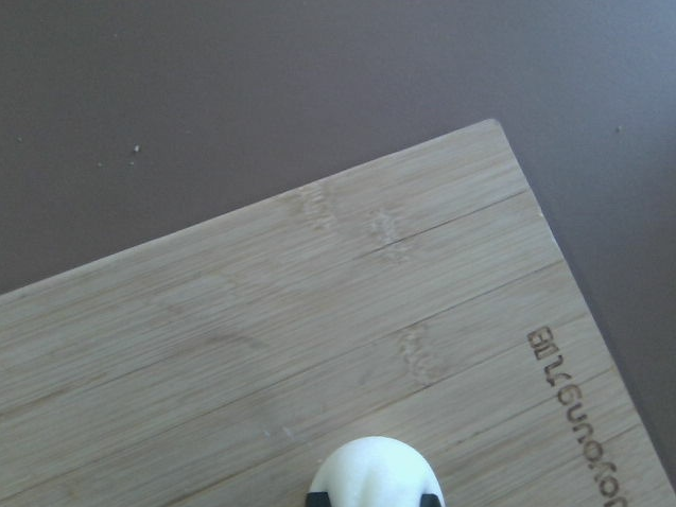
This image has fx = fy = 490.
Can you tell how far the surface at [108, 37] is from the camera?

8.2 inches

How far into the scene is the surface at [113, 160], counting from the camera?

7.8 inches

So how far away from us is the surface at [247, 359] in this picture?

7.1 inches

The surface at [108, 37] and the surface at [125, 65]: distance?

0.6 inches

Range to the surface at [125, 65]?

8.1 inches

